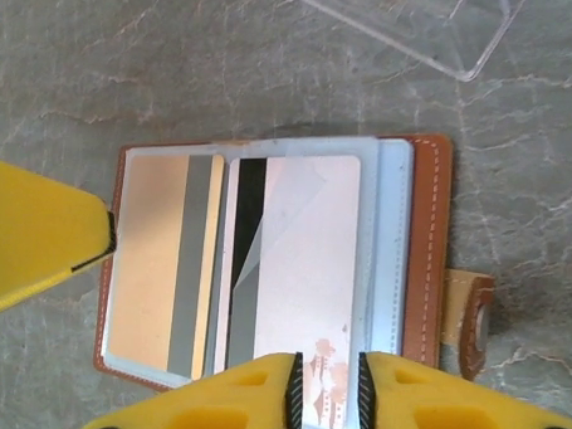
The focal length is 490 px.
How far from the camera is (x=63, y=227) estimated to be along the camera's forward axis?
0.13 metres

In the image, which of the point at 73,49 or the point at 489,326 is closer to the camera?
the point at 489,326

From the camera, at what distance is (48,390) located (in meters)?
0.27

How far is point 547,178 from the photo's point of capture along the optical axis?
13.1cm

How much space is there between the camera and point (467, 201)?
144 millimetres

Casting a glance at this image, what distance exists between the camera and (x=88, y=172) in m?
0.26

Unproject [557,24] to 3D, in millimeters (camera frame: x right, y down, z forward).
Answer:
(78, -54, 131)

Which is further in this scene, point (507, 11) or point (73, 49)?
point (73, 49)

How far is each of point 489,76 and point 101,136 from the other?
193mm

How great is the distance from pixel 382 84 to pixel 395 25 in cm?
2.1

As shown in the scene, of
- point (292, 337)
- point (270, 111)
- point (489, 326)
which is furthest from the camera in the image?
point (270, 111)

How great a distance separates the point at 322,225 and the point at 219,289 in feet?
0.16

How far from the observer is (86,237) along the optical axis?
5.21 inches

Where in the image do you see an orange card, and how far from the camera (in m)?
(148, 269), 0.211 m

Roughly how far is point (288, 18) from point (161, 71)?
7.4 cm

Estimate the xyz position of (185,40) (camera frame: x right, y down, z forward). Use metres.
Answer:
(-0.046, -0.079, 0.225)

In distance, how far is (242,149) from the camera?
18.6cm

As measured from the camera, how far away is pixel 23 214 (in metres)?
0.12

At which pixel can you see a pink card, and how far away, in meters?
[312,244], 0.163 meters
